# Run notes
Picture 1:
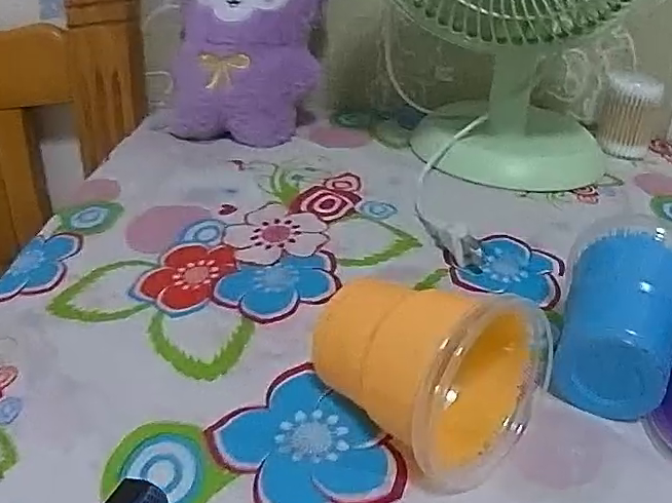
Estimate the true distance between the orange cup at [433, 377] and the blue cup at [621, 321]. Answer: 97 mm
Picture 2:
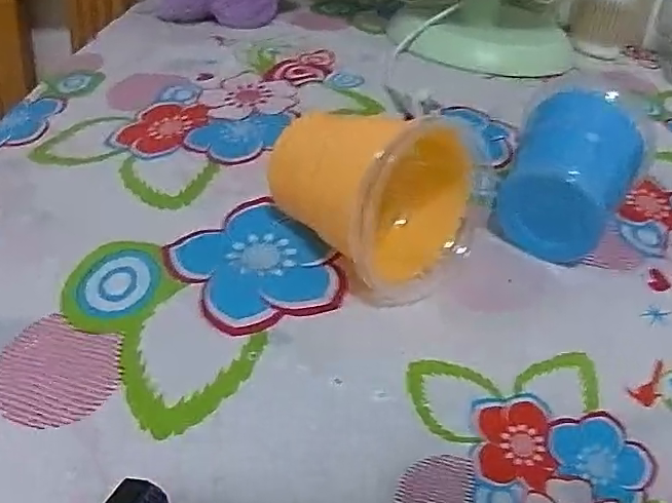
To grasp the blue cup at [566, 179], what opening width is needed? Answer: 54 mm
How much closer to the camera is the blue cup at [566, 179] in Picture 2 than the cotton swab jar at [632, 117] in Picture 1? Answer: 289 mm
